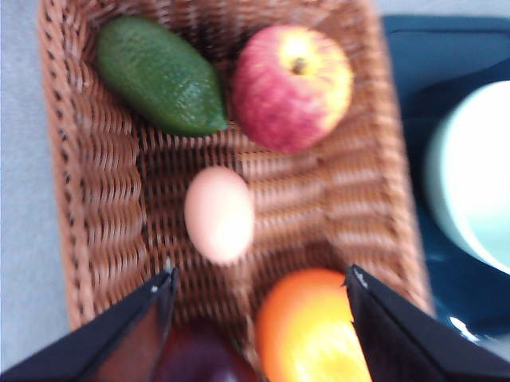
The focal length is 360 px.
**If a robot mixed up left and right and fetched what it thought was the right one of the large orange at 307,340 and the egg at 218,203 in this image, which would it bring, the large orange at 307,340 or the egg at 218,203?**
The egg.

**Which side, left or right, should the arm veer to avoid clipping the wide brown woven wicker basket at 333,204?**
Left.

